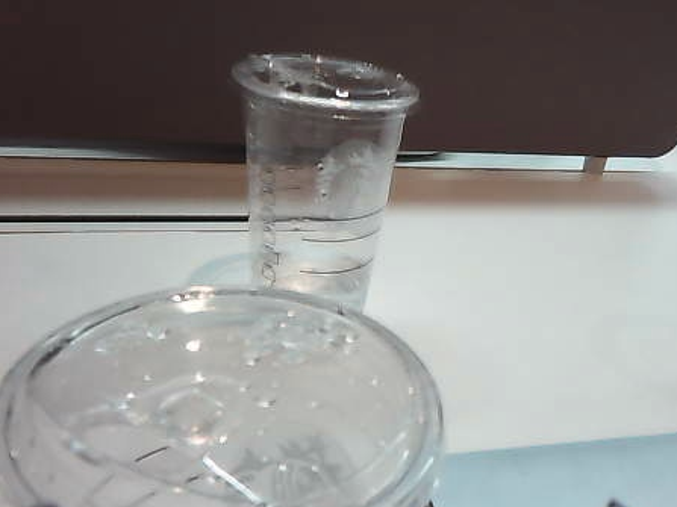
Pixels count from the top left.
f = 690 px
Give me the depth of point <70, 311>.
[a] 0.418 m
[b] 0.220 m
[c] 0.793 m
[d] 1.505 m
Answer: a
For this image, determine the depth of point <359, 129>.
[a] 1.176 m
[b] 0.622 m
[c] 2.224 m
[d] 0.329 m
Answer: d
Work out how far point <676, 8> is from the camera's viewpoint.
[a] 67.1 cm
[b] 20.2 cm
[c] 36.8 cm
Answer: a
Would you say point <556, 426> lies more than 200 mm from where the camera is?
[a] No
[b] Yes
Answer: b
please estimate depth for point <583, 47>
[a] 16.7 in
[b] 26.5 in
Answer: b
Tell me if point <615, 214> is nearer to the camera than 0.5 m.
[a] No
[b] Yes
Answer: a
